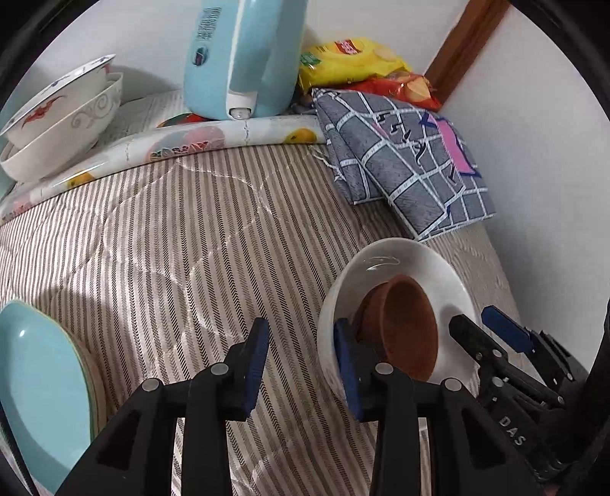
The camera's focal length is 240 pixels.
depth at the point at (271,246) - 18.4 cm.
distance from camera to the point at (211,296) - 15.6 cm.
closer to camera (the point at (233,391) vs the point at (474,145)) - The point at (233,391).
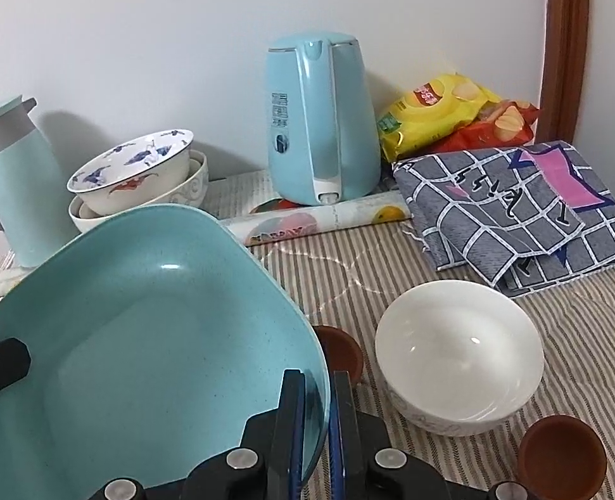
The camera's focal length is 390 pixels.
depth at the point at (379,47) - 51.1 cm.
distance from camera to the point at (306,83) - 35.3 cm.
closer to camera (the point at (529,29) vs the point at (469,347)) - The point at (469,347).
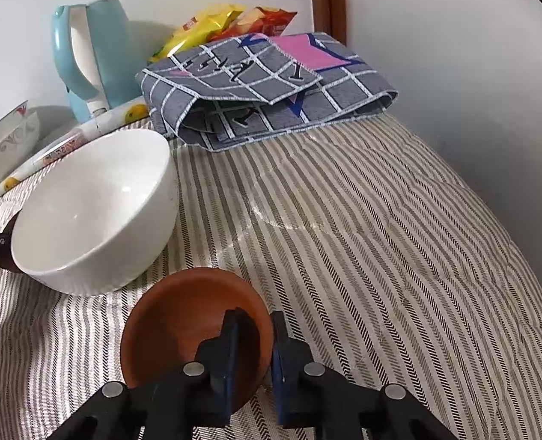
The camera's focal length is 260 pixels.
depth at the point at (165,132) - 25.0 cm.
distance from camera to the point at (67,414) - 8.7 cm.
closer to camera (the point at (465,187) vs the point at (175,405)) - The point at (175,405).
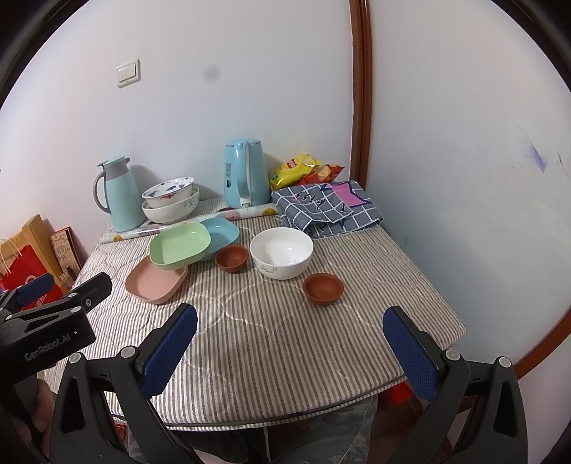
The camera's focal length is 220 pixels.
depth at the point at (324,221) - 52.4 cm.
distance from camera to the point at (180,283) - 39.2 cm.
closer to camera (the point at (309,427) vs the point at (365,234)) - The point at (309,427).
